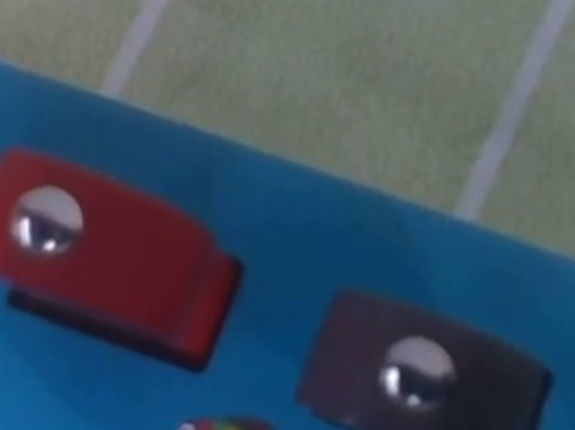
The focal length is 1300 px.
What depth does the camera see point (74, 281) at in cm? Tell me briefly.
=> That's 12.8 centimetres.
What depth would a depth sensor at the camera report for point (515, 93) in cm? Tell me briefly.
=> Depth: 17.0 centimetres.
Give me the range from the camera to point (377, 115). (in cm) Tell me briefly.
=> The depth is 17.1 centimetres.
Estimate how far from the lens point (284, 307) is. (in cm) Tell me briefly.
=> Roughly 16.0 centimetres.
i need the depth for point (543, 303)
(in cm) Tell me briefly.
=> 15.8 centimetres from the camera.
